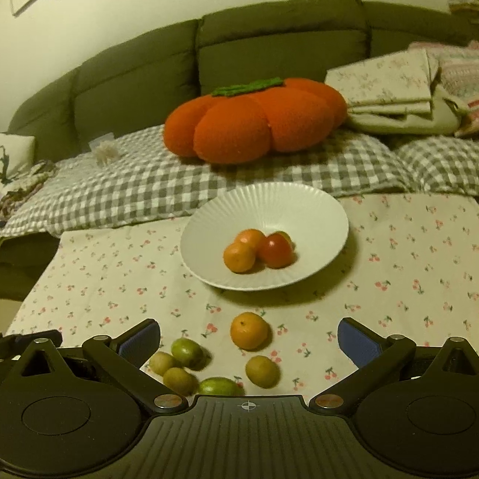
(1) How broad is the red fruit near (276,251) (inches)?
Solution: Approximately 1.6 in
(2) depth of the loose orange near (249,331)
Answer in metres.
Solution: Approximately 0.249 m
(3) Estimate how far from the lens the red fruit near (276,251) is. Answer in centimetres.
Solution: Approximately 30.2 cm
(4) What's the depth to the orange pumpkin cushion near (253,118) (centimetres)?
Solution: Approximately 38.8 cm
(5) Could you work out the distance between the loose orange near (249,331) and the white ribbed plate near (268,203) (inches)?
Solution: Approximately 8.4 in
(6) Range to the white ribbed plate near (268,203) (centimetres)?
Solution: Approximately 40.2 cm
